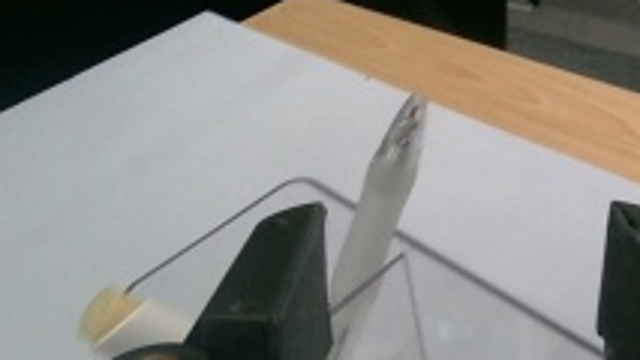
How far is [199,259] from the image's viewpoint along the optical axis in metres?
0.176

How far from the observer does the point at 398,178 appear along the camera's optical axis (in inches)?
5.93

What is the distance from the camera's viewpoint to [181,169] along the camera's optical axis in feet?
1.287

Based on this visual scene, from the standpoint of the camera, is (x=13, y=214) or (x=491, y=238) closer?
(x=491, y=238)

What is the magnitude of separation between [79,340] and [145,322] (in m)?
0.203

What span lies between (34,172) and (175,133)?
86 mm

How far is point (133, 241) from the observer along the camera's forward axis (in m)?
0.349

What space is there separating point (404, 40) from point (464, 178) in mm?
202

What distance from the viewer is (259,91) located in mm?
445

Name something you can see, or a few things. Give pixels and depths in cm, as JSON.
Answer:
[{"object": "cream cap", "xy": [115, 313], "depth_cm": 11.8}, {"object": "organiser", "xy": [479, 355], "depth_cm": 16.5}, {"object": "pen", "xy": [380, 199], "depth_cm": 15.4}]

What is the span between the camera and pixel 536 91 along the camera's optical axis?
41.3 cm

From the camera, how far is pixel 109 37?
1079mm

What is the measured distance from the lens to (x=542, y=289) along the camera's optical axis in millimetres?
263

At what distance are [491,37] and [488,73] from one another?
1.035 meters

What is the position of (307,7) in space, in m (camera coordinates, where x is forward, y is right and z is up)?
(0.585, -0.008, 0.150)

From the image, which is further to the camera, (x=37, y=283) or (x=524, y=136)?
(x=524, y=136)

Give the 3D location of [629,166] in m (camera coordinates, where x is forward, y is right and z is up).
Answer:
(0.338, 0.169, 0.008)

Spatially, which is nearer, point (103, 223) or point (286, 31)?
point (103, 223)
